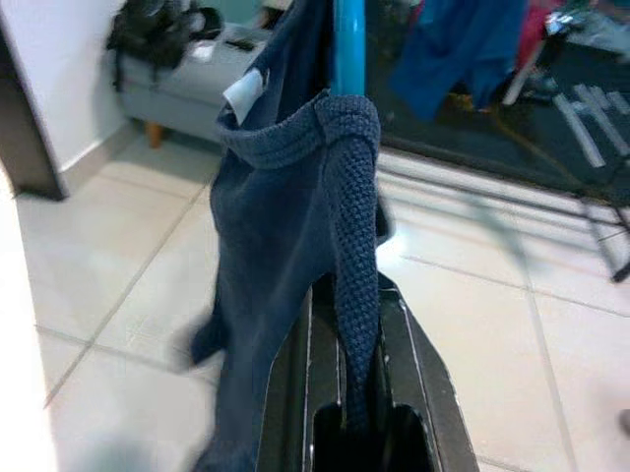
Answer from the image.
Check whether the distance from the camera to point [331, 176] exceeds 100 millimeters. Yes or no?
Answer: No.
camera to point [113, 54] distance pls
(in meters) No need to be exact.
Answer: 1.16 meters, roughly.
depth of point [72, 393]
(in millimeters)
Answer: Roughly 832 millimeters from the viewpoint.
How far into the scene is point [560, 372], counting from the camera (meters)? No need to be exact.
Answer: It's 1.03 meters away.
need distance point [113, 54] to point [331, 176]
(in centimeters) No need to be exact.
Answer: Somewhere around 133 centimeters.
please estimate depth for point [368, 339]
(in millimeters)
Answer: It's roughly 72 millimeters from the lens.
